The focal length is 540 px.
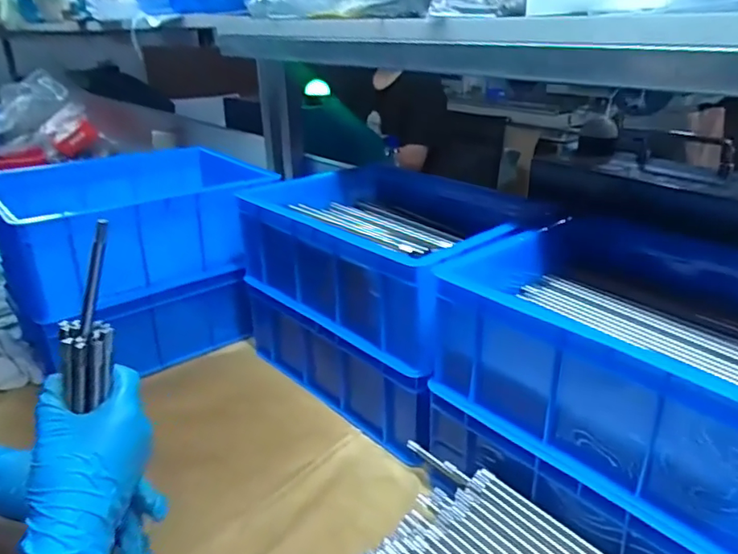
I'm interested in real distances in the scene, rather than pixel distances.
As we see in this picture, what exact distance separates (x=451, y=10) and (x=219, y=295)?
0.49m

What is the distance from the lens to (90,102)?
5.666 feet

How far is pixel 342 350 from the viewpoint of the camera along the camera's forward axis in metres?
0.65

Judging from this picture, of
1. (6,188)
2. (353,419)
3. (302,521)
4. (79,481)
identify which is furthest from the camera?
(6,188)

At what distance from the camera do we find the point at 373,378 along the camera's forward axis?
2.004 feet

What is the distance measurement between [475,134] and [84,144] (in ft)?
4.46

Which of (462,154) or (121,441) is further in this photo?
(462,154)

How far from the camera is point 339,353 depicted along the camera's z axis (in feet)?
2.17

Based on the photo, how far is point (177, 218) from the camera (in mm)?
726

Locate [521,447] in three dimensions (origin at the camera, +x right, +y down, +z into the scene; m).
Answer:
(0.129, 0.143, 0.454)

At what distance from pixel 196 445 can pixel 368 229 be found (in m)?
0.32

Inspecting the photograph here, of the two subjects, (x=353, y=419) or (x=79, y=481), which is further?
(x=353, y=419)

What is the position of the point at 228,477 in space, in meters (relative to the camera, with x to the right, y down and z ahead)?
(-0.150, 0.215, 0.597)

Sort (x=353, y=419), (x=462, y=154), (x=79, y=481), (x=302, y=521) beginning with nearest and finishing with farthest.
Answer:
1. (x=79, y=481)
2. (x=302, y=521)
3. (x=353, y=419)
4. (x=462, y=154)

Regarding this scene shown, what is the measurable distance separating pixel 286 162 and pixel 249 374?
0.44 meters

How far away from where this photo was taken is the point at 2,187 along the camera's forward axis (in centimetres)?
73.0

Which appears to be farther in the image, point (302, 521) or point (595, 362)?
point (302, 521)

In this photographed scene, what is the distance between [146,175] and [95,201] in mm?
103

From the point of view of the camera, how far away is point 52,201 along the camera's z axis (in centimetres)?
82.3

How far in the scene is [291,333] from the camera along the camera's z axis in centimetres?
72.3

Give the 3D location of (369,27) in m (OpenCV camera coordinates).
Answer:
(0.001, -0.269, 0.581)

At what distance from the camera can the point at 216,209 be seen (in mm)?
735

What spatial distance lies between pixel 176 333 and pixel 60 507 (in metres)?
0.42
